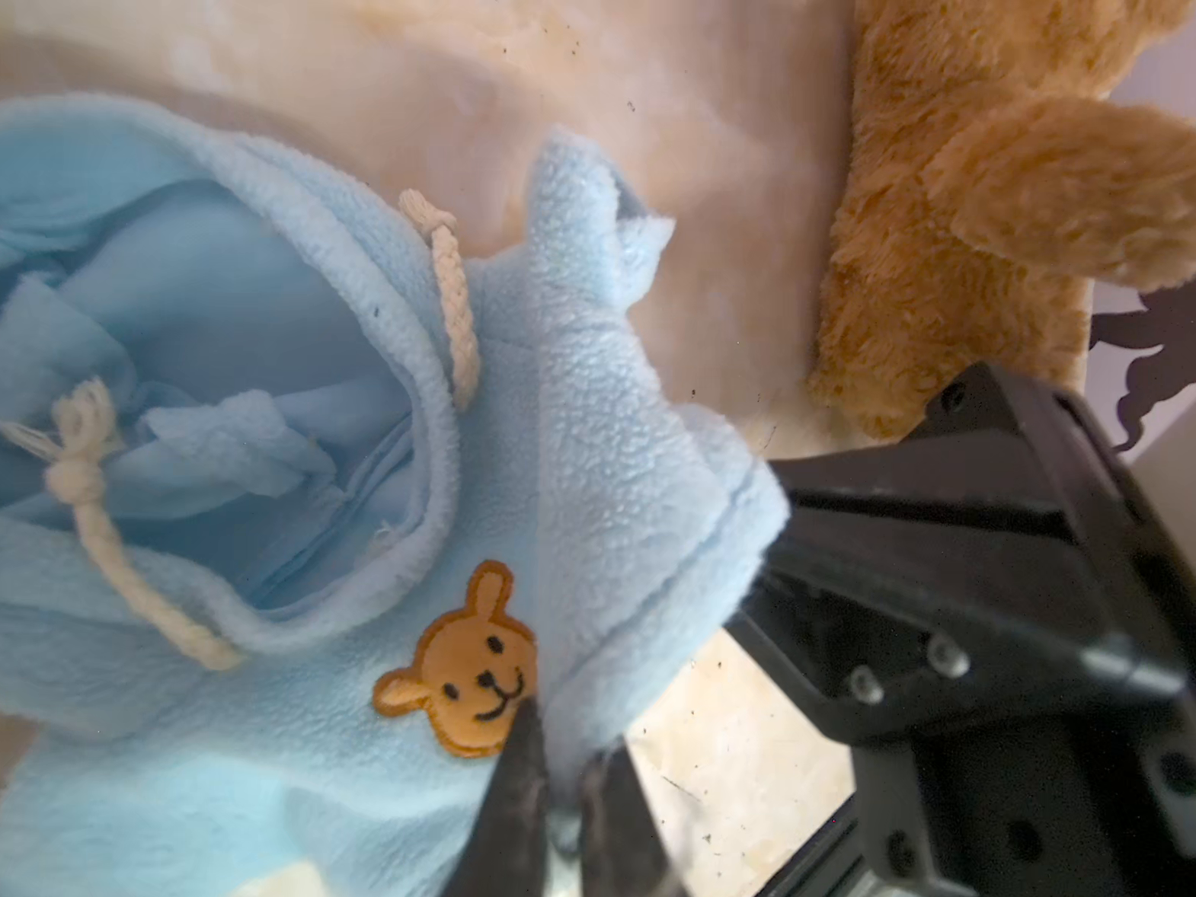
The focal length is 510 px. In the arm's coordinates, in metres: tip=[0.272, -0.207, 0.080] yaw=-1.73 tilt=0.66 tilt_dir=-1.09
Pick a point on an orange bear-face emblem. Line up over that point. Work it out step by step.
Orange bear-face emblem: at (467, 680)
Where the gripper would land: (428, 596)
Error right in the picture ≈ -0.011 m (measured parallel to the ground, though from here the point appears right of the landing spot)
Error up in the picture ≈ 0.005 m (measured parallel to the ground, though from here the point appears below the landing spot)
Picture right, in the arm's axes = (cos(yaw), sin(yaw)) = (cos(-1.73), sin(-1.73)) = (-0.159, -0.987)
Picture up, in the arm's axes = (-sin(yaw), cos(yaw)) = (0.987, -0.159)
Move = error right × picture right + error up × picture up = -0.011 × (-0.159, -0.987) + 0.005 × (0.987, -0.159) = (0.007, 0.010) m
New position = tip + move = (0.272, -0.207) + (0.007, 0.010) = (0.279, -0.197) m
Distance to move = √(0.007² + 0.010²) = 0.012 m
Lined up before moving (within 0.02 m)? 0.012 < 0.02, so yes
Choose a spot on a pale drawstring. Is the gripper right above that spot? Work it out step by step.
Pale drawstring: at (86, 410)
Where the gripper would land: (428, 596)
Error right in the picture ≈ -0.070 m
Error up in the picture ≈ 0.056 m
Picture right, in the arm's axes = (cos(yaw), sin(yaw)) = (cos(-1.73), sin(-1.73)) = (-0.159, -0.987)
Picture up, in the arm's axes = (-sin(yaw), cos(yaw)) = (0.987, -0.159)
Move = error right × picture right + error up × picture up = -0.070 × (-0.159, -0.987) + 0.056 × (0.987, -0.159) = (0.066, 0.060) m
New position = tip + move = (0.272, -0.207) + (0.066, 0.060) = (0.338, -0.147) m
Distance to move = √(0.066² + 0.060²) = 0.089 m
Lined up (within 0.02 m)? 0.089 ≥ 0.02, so no
